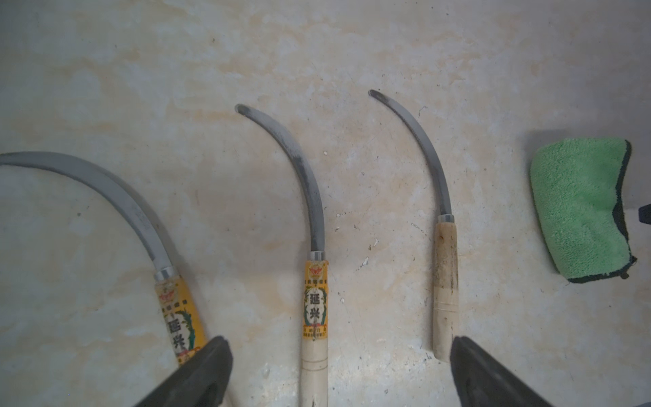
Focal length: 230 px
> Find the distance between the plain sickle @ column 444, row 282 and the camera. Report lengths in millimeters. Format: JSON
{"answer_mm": 224}
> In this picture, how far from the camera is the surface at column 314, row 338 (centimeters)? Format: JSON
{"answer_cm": 18.9}
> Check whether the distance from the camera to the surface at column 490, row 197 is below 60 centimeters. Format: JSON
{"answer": true}
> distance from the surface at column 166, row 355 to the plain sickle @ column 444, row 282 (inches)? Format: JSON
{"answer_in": 9.8}
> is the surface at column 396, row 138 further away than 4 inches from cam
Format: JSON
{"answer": true}
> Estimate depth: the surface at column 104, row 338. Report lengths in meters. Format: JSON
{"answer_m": 0.169}
